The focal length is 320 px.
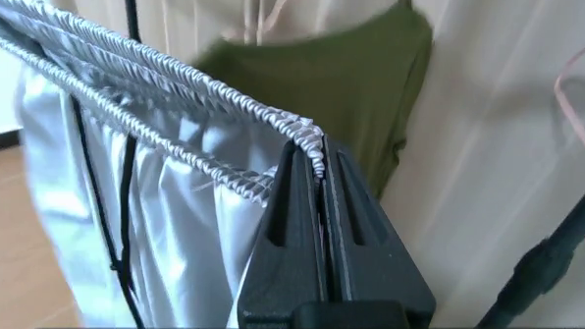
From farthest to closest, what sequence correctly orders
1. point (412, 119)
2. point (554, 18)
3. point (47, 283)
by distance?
point (47, 283)
point (412, 119)
point (554, 18)

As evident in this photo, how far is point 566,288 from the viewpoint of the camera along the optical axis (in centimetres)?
50.5

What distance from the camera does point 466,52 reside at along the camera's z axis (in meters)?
0.42

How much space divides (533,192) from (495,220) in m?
0.07

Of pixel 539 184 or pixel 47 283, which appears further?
pixel 47 283

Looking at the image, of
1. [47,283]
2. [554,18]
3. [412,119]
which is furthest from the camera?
[47,283]

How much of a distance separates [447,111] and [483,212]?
0.18 metres

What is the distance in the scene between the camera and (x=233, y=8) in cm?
55.6

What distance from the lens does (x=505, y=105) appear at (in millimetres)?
430

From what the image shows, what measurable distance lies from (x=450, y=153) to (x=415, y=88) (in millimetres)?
118

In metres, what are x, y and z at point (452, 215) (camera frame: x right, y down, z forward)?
(0.278, 0.089, 0.554)

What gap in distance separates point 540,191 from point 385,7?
35.0 centimetres

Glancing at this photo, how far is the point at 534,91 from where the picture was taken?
407 mm

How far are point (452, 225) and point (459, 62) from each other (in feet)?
0.94

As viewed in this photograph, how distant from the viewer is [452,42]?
42.5cm

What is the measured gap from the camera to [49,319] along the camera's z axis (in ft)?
3.05

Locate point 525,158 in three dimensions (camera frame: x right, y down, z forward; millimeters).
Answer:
(332, -8, 449)

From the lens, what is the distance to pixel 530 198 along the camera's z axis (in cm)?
47.4

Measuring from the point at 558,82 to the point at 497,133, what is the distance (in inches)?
3.67

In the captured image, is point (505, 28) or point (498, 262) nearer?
point (505, 28)

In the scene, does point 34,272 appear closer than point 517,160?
No

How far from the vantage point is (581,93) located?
38.4 cm

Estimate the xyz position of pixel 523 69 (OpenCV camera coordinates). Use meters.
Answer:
(0.295, -0.122, 0.402)
